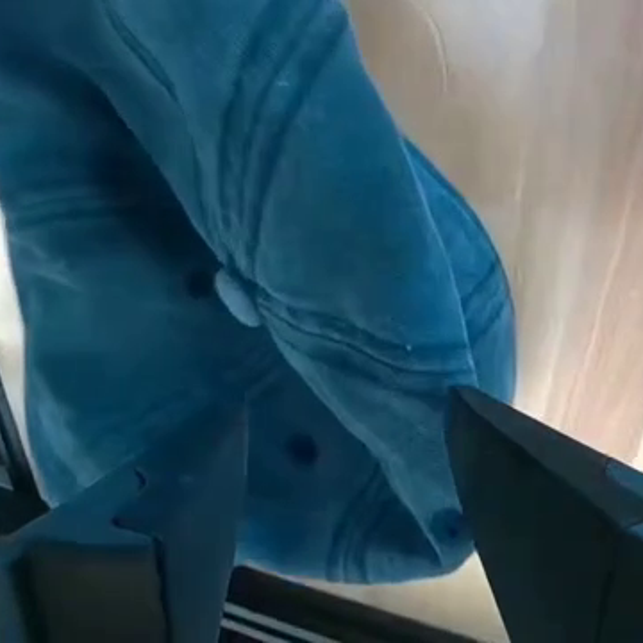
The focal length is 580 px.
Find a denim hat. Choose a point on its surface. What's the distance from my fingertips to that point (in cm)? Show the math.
Where the fingertips would meet: at (361, 422), depth: about 10.9 cm
Denim hat: at (263, 284), depth: about 12.4 cm
Forward = object depth - fingertip depth = 12.4 - 10.9 = 1.5 cm
Right of the fingertips: about -1.9 cm
Down from the fingertips: about -2.7 cm
Straight-line distance = sqrt(forward^2 + right^2 + down^2) = sqrt(1.5^2 + (-1.9)^2 + (-2.7)^2) = 3.6 cm
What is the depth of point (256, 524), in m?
0.157
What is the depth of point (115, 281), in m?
0.174
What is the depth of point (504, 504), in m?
0.084
